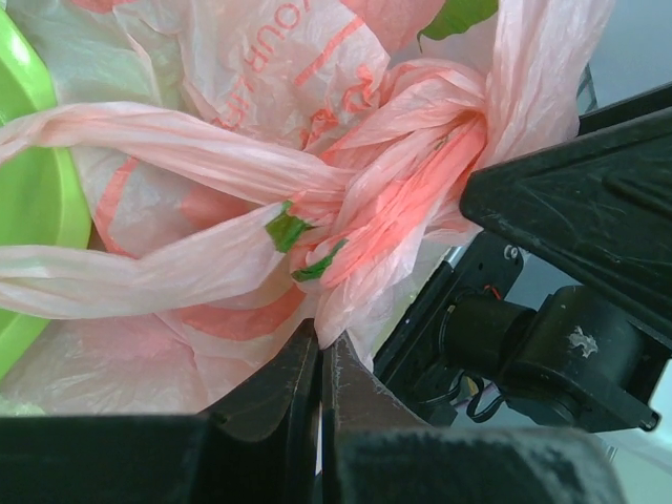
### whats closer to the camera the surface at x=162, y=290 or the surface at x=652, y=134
surface at x=652, y=134

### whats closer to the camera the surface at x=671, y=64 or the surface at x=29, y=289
surface at x=29, y=289

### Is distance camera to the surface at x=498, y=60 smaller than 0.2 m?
yes

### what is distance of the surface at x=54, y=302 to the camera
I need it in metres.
0.118

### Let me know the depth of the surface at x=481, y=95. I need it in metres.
0.120

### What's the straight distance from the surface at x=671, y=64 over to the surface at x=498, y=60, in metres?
0.408

